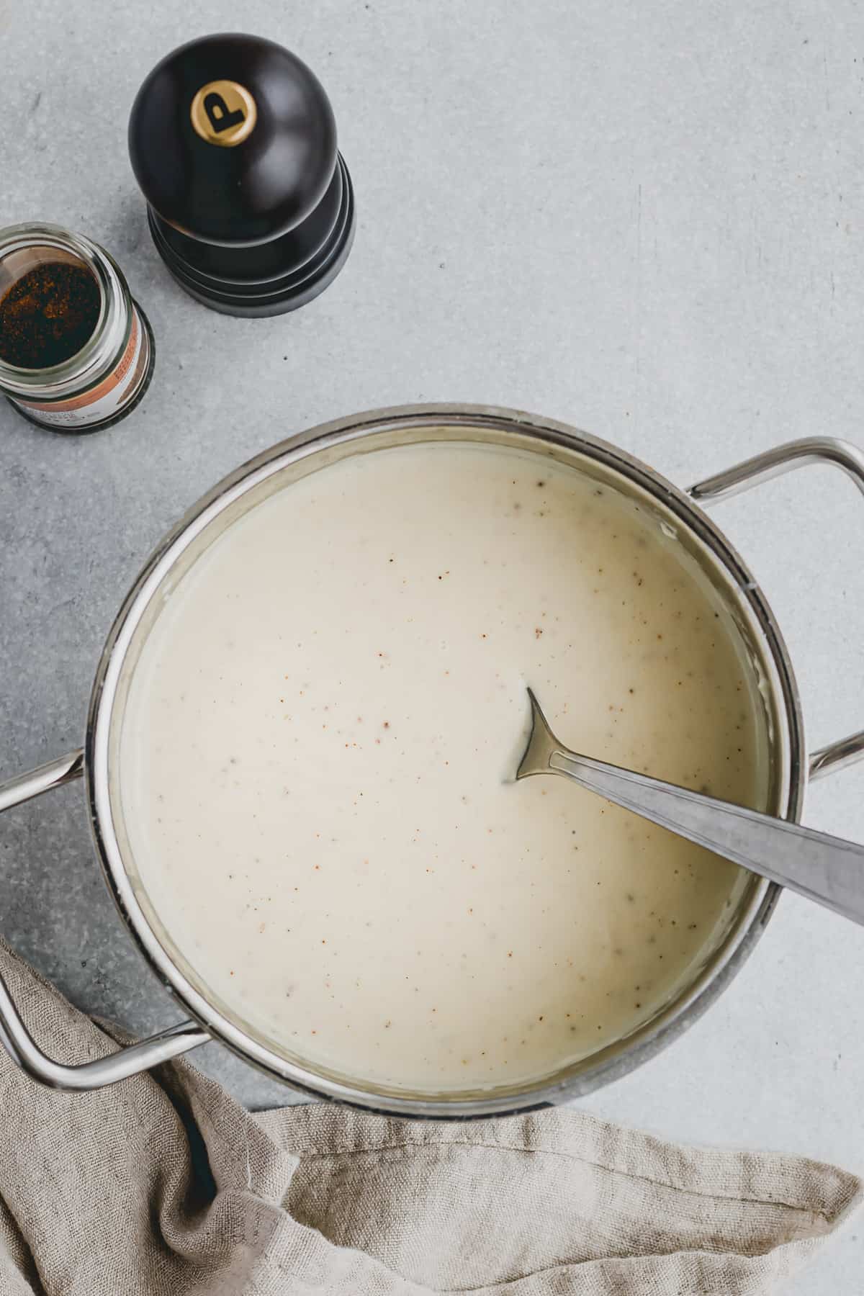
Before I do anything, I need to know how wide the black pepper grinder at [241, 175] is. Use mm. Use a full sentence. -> The true width of the black pepper grinder at [241, 175] is 57 millimetres.
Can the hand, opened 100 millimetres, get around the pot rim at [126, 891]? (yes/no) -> no
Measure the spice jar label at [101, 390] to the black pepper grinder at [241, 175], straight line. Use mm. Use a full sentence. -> The Euclidean distance from the spice jar label at [101, 390] to the black pepper grinder at [241, 175] measures 84 millimetres.
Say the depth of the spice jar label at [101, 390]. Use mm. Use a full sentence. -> Looking through the camera, the spice jar label at [101, 390] is about 517 millimetres away.
